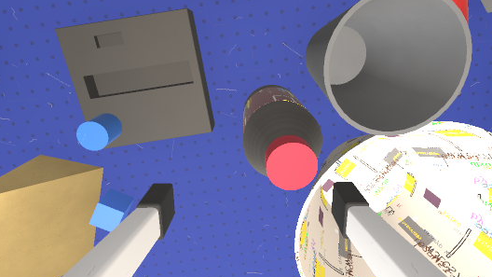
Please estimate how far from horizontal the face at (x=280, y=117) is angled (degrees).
58
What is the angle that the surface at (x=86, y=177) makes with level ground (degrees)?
55
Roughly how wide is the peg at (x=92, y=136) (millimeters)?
25
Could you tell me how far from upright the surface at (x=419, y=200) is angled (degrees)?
25
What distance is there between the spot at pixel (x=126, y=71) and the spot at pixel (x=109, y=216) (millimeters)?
146
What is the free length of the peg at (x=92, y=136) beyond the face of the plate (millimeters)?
27
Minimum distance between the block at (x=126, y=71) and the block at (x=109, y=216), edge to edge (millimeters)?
55
